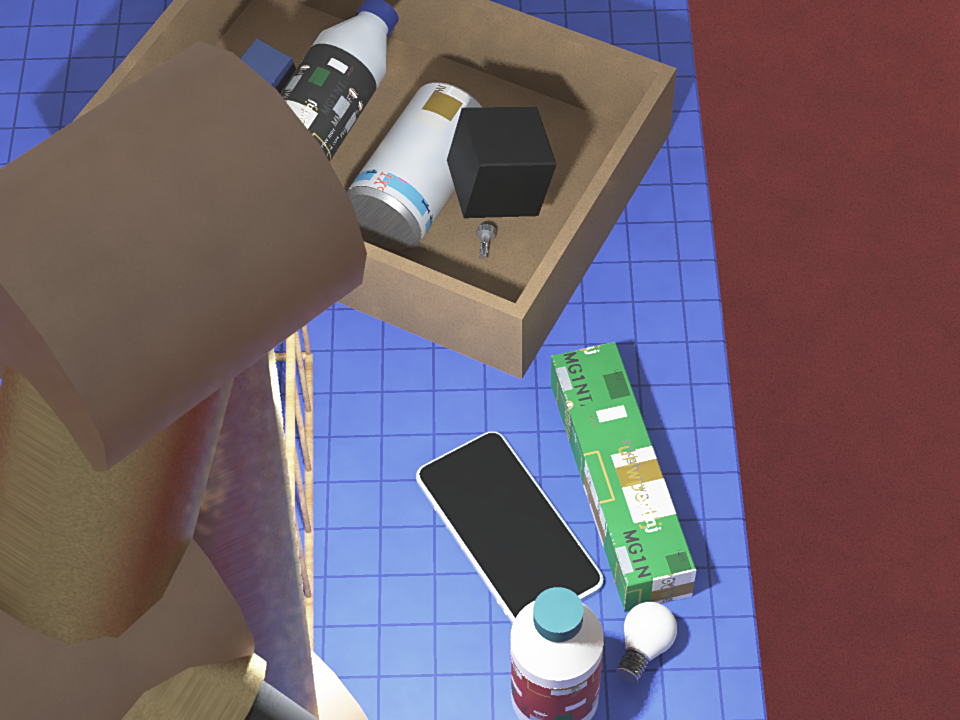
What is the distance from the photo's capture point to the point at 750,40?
2.67m

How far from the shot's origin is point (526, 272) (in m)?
1.42

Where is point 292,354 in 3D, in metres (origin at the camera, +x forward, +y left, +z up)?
(1.222, 0.121, 0.004)

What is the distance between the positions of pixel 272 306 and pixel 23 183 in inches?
3.51

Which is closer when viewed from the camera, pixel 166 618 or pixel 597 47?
pixel 166 618

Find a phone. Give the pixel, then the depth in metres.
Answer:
(506,524), 1.295 metres

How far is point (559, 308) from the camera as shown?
1.39 metres

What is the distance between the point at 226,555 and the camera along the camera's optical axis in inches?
30.38

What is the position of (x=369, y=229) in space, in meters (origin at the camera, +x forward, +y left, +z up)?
(1.421, 0.083, 0.098)

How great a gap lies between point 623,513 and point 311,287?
25.82 inches

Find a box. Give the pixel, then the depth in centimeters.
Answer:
(621, 477), 127.9 centimeters

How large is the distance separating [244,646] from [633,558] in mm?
556

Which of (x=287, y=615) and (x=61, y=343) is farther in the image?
(x=287, y=615)

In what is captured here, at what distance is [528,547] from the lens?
1.28m

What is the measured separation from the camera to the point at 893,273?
244.0 centimetres

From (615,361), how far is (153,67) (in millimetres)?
440

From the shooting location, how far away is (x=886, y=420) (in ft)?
7.60

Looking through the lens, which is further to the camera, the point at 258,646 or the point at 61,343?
the point at 258,646

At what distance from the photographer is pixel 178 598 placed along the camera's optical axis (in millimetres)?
696
